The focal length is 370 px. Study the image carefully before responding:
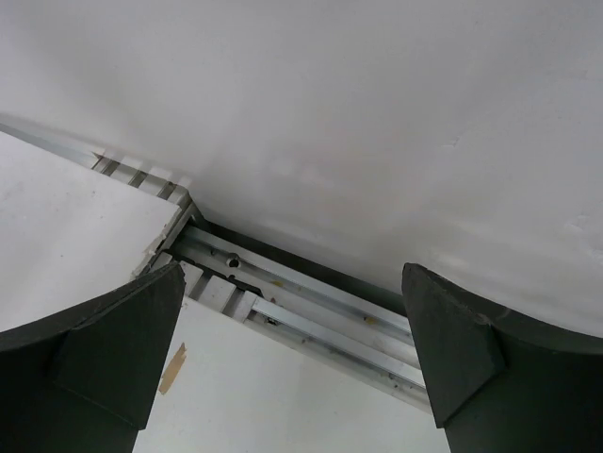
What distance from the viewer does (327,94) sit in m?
0.155

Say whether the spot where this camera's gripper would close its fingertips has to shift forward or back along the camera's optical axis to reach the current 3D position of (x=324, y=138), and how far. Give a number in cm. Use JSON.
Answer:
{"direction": "forward", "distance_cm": 3.1}

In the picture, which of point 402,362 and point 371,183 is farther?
point 402,362

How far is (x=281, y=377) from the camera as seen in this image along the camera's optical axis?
0.236 metres

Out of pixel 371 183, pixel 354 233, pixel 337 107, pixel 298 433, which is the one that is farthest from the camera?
pixel 354 233

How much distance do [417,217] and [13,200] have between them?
1.042ft

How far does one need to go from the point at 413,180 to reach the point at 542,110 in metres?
0.066

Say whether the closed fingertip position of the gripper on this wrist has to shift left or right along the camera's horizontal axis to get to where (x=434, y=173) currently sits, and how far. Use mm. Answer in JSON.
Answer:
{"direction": "right", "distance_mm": 66}

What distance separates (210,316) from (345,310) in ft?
0.318

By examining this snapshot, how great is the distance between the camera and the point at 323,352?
25.4 cm

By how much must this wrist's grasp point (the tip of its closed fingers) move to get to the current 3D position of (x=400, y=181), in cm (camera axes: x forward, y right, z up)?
(3.5, 5.4, 4.1)

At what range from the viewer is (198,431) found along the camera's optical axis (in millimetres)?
223

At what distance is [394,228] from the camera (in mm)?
227

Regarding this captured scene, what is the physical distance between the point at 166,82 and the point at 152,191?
127mm

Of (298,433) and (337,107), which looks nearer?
(337,107)

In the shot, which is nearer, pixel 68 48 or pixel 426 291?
pixel 426 291

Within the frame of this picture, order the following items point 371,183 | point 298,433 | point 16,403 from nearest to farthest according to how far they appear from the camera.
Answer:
1. point 16,403
2. point 371,183
3. point 298,433

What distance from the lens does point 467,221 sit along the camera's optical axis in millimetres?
189

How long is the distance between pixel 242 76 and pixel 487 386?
15.2cm

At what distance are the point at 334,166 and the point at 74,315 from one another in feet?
0.460

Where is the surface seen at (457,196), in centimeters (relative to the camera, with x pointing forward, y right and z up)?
(17.6, 7.4, 1.7)

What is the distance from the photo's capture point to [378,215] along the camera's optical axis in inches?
8.73

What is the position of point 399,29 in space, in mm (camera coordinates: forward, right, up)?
(118, 30, 65)

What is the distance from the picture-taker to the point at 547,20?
0.098 meters

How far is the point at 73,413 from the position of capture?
0.267 feet

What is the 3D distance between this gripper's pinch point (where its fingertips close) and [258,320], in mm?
128

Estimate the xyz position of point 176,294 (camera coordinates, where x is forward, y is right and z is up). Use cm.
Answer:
(14.6, -5.0, -2.5)
